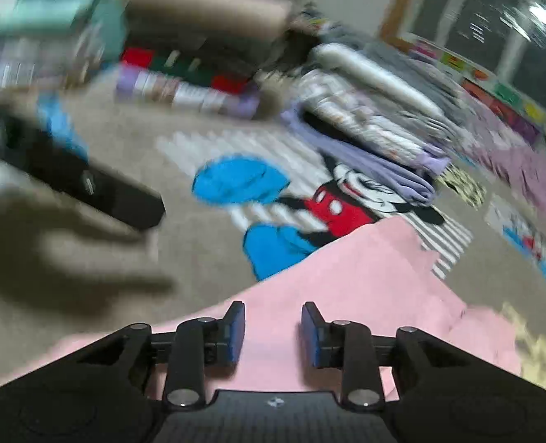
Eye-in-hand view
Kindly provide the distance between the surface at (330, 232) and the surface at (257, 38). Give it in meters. approx. 0.266 m
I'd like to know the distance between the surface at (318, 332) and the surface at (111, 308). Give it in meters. approx. 0.125 m
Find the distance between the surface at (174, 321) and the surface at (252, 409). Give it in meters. approx. 0.120 m
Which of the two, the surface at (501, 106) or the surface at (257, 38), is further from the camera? the surface at (501, 106)
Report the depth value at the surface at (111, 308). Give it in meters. approx. 0.156 m
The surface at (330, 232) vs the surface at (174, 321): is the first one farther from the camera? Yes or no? yes
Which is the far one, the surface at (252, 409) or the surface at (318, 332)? the surface at (318, 332)
